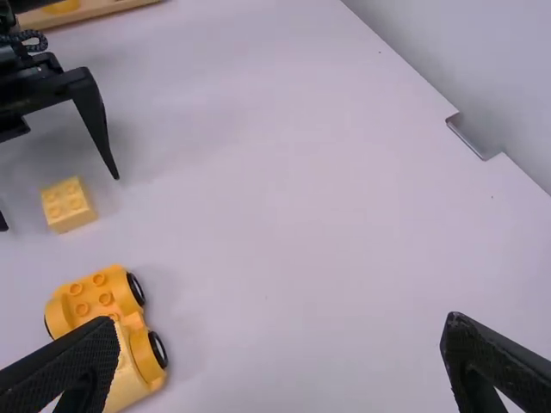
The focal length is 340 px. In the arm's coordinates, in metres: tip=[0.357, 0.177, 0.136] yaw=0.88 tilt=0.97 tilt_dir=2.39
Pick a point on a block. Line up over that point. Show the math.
Block: pixel (67, 206)
Going straight down, the gripper lands at: (257, 374)
Offset right in the picture ~ -0.160 m
Offset up in the picture ~ 0.122 m
Picture right, in the arm's axes = (cos(yaw), sin(yaw)) = (cos(0.88), sin(0.88)) = (0.637, 0.771)
Picture up, in the arm's axes = (-sin(yaw), cos(yaw)) = (-0.771, 0.637)
Move = offset right * picture right + offset up * picture up = -0.160 * (0.637, 0.771) + 0.122 * (-0.771, 0.637) = (-0.196, -0.046) m
New position = tip + move = (0.357, 0.177) + (-0.196, -0.046) = (0.161, 0.131) m
Distance to move = sqrt((-0.196)**2 + (-0.046)**2) = 0.201 m
Lined up already (within 0.02 m)? 0.201 >= 0.02, so no
